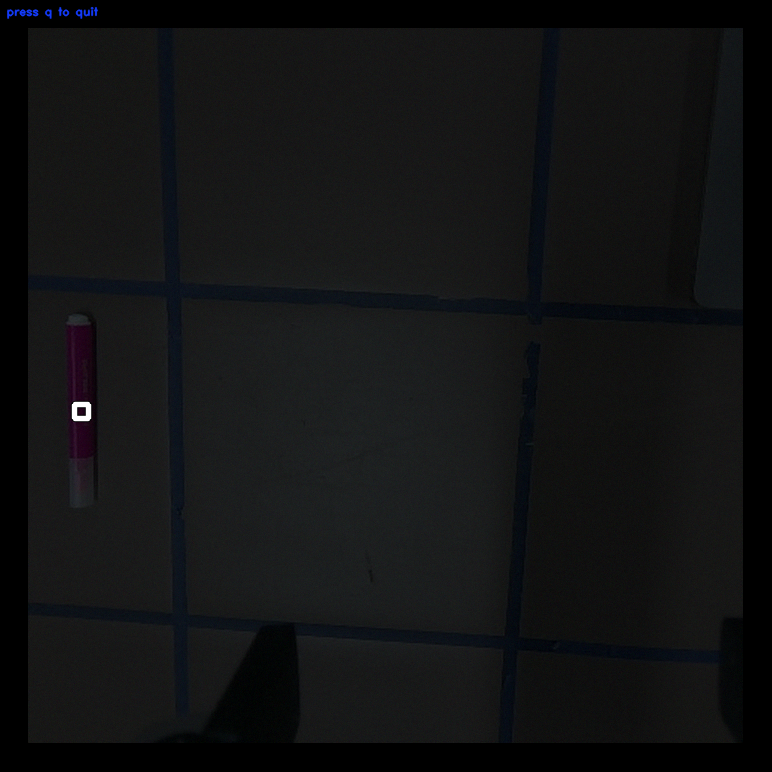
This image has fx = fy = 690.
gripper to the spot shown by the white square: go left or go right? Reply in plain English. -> left
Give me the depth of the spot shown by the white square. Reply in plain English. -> Estimated at 18.6 inches.
